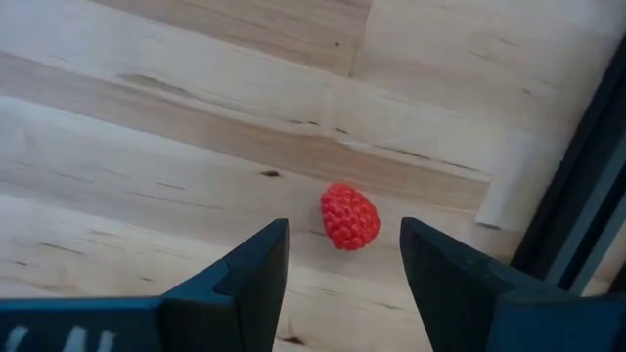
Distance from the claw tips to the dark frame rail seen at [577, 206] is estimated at 4in.
